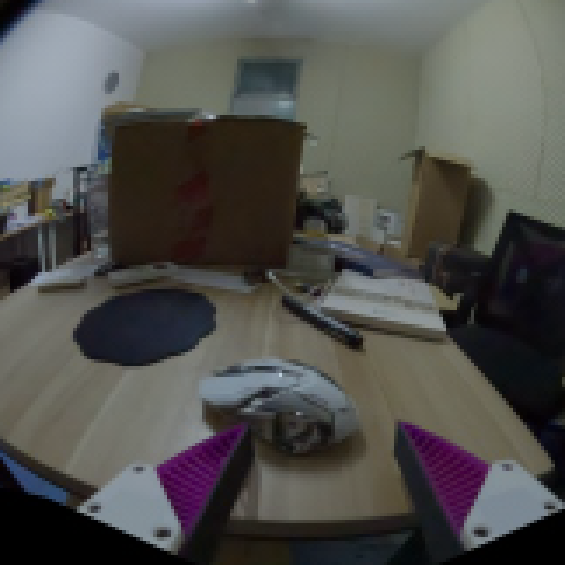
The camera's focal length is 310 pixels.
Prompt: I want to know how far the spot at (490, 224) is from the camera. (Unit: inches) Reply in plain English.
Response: In camera coordinates, the spot at (490, 224) has a depth of 67.9 inches.

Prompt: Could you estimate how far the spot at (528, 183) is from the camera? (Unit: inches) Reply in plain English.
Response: The range from the camera to the spot at (528, 183) is 50.4 inches.

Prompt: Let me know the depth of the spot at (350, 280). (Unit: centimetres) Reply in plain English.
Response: The camera sees the spot at (350, 280) at a depth of 53.4 centimetres.

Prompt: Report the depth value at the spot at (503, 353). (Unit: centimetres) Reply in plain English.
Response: The z-distance from the camera to the spot at (503, 353) is 84.2 centimetres.

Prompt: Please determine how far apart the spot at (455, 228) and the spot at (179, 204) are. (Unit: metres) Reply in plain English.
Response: The distance separating the spot at (455, 228) and the spot at (179, 204) is roughly 1.974 metres.

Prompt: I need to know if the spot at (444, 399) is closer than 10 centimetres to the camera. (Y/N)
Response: N

